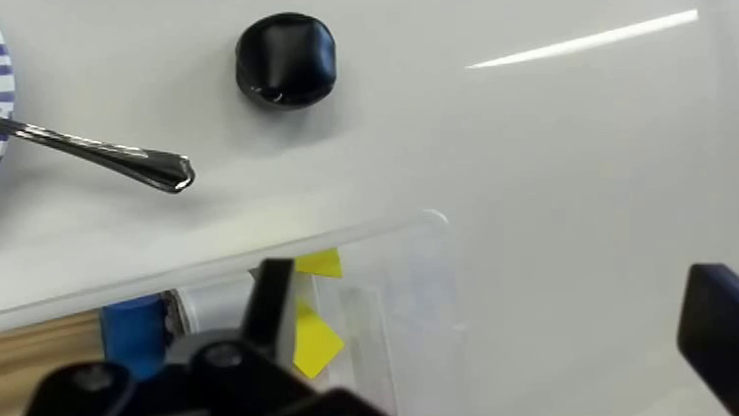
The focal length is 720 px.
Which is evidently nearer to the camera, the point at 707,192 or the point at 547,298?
the point at 547,298

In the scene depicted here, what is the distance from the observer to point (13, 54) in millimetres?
357

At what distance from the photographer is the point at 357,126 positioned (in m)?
0.46

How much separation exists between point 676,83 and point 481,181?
22.3 centimetres

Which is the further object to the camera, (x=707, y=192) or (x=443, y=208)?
(x=707, y=192)

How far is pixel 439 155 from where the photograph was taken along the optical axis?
496 mm

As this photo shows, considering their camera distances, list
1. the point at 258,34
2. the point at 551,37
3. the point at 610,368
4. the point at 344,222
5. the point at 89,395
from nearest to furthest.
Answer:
the point at 89,395, the point at 258,34, the point at 344,222, the point at 551,37, the point at 610,368

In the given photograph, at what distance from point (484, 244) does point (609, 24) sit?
0.21 metres

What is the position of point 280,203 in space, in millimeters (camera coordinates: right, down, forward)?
(-54, -3, 438)

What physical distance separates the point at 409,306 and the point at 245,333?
0.37m

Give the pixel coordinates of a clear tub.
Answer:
[439,222]

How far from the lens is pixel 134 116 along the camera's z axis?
389 millimetres

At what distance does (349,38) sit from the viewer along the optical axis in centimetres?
45.3

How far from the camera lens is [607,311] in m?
0.60

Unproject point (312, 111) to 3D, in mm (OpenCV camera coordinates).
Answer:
(-35, -59, 443)

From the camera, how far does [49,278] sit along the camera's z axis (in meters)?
0.38

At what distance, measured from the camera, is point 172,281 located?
1.328ft

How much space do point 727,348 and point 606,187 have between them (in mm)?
457
